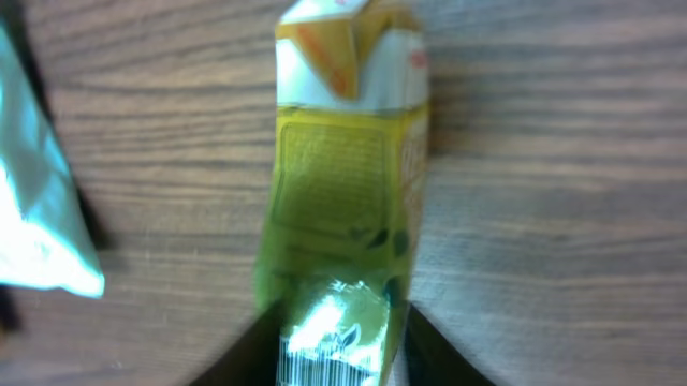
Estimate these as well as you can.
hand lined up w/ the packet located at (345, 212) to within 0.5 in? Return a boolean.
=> false
